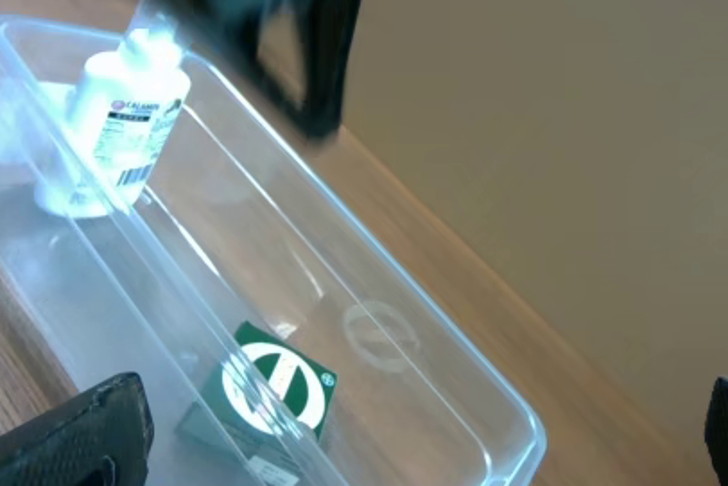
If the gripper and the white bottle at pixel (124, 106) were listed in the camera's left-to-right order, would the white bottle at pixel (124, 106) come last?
No.
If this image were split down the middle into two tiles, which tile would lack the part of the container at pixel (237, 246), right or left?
Right.
